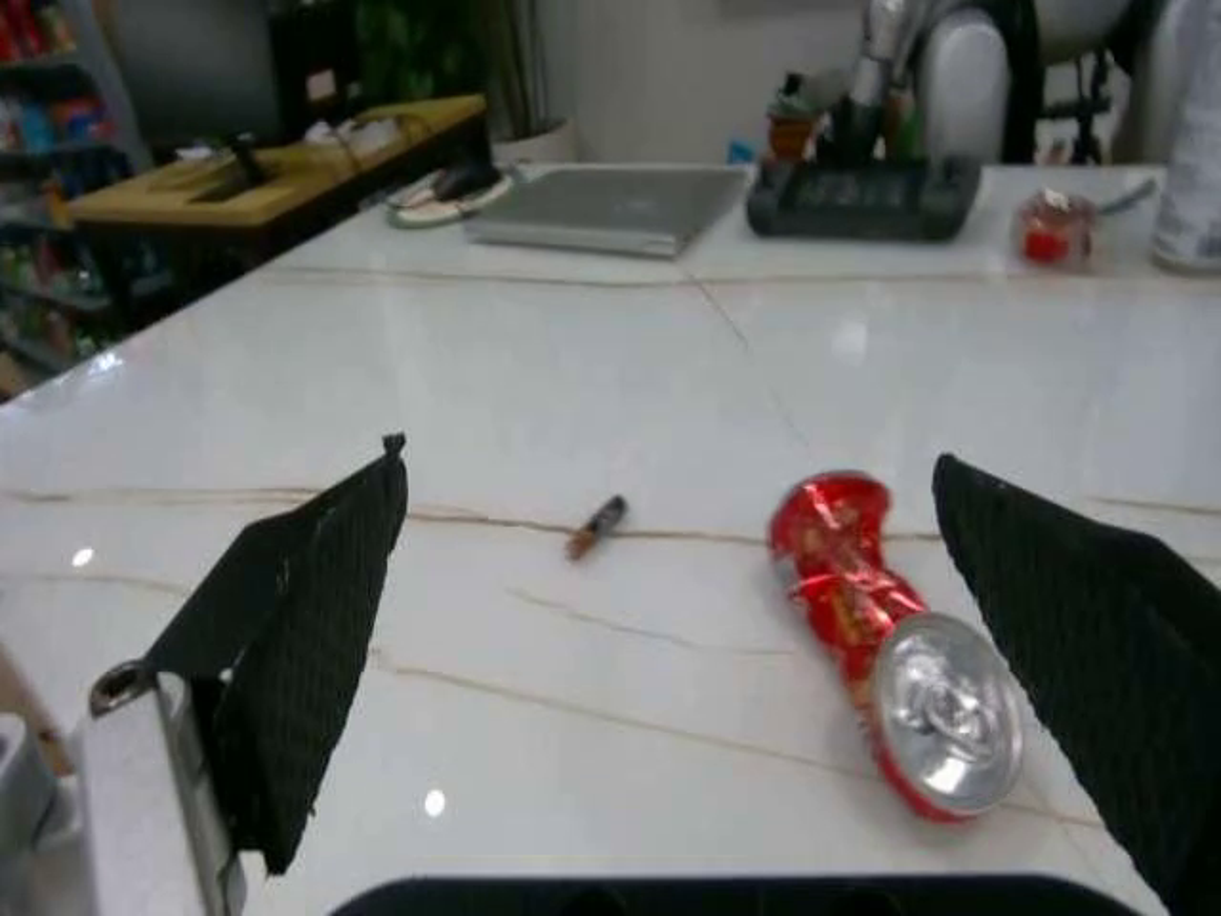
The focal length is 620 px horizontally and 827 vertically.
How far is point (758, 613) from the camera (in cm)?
30.7
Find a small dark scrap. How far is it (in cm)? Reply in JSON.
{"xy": [596, 527], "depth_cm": 36.2}
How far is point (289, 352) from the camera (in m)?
0.656
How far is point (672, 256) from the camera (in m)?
0.638
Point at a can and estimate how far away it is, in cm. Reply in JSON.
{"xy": [889, 640], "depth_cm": 23.3}
